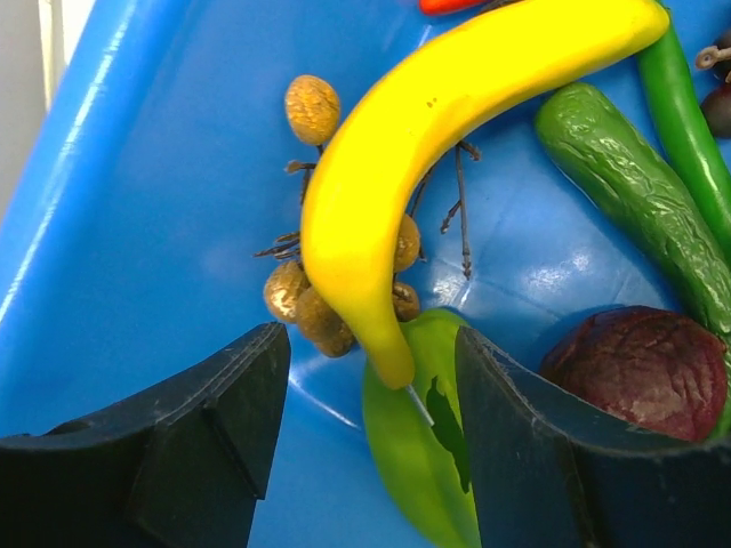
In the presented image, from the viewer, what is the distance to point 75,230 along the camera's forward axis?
0.118 m

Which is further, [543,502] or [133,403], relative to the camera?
[133,403]

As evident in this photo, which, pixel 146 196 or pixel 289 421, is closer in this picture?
pixel 146 196

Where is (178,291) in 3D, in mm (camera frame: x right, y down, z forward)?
(-58, 6, 157)

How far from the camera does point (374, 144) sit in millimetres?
146

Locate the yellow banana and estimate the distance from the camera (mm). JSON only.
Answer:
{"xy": [443, 103], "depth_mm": 149}

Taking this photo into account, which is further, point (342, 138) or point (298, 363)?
point (298, 363)

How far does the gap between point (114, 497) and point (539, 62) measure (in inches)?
6.20

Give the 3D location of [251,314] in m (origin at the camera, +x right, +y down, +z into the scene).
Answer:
(-0.045, 0.016, 0.199)

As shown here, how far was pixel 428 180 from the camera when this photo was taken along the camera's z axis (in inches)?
8.31

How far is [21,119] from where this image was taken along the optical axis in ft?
0.954

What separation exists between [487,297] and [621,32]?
106 mm

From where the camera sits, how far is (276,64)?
0.148m

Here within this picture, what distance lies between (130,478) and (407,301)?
13.8 centimetres

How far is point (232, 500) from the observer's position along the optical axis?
100 millimetres

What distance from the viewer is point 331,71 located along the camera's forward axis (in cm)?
17.2

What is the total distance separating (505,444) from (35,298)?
0.109 meters

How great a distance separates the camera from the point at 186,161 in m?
0.136
